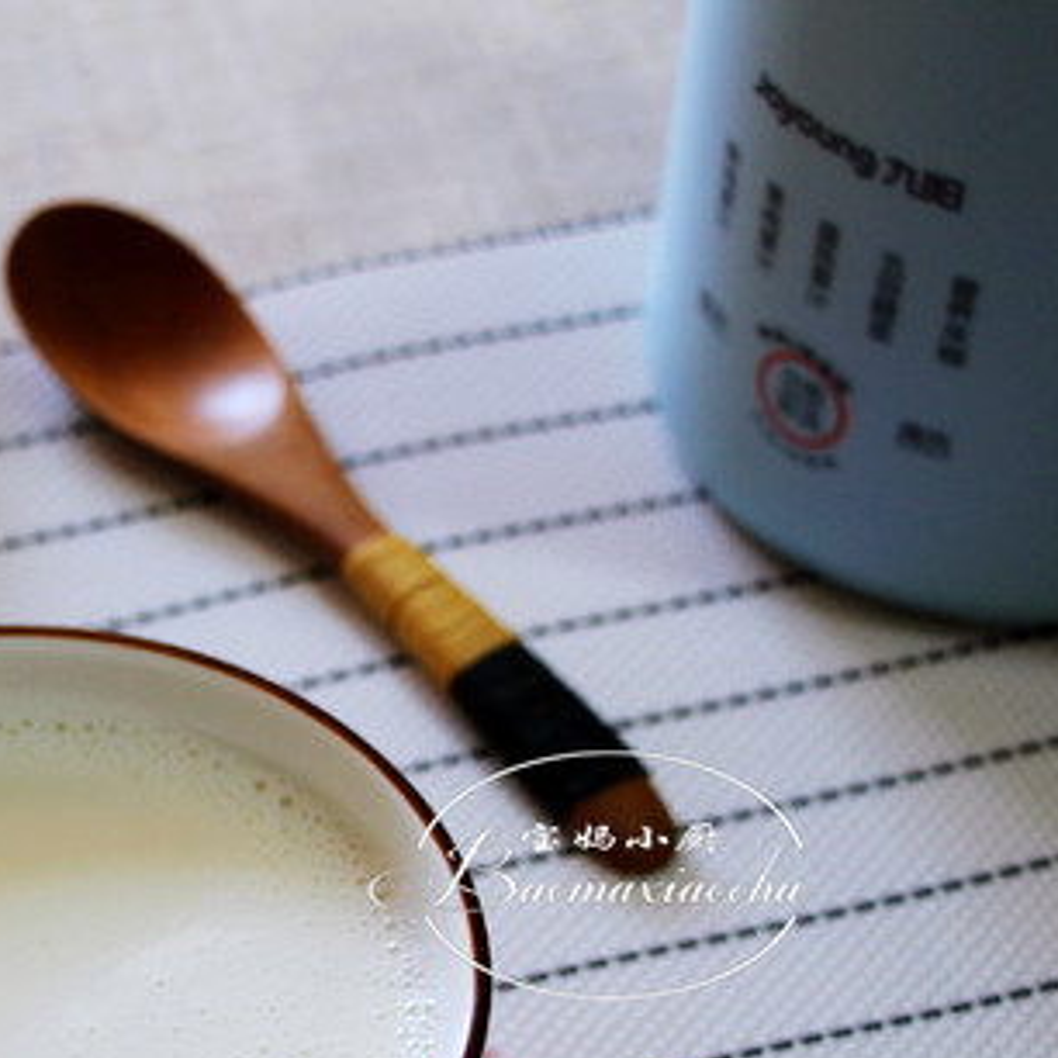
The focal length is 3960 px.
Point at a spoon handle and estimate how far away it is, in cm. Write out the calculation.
Pixel: (513, 700)
Endpoints: (357, 544), (669, 855)
Span in pixels = sqrt((669 - 357)^2 + (855 - 544)^2) = 441 px
True span: about 6.9 cm
Depth = focal length * true span / span in pixels = 3960 * 6.9 / 441 = 62.0 cm
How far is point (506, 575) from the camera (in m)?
0.656
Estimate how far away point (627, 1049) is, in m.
0.578
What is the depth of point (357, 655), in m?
0.643
